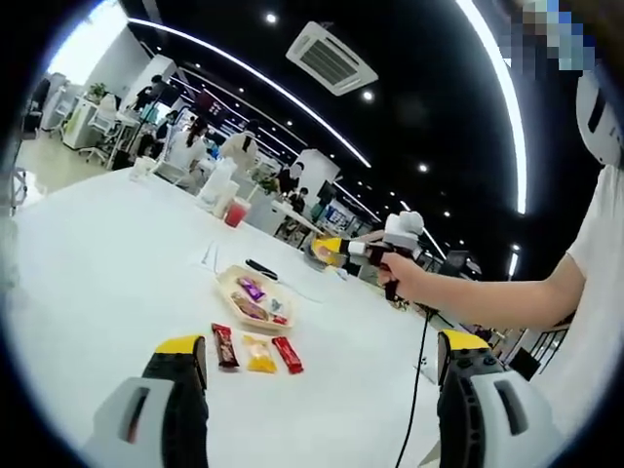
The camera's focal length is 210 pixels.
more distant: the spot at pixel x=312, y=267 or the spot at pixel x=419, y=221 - the spot at pixel x=312, y=267
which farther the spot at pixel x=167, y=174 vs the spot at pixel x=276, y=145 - the spot at pixel x=276, y=145
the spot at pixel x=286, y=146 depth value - 591.8 cm
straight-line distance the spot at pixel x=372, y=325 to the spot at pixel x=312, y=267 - 44.1 cm
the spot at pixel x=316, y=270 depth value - 109.3 cm
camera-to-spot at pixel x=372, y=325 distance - 81.2 cm
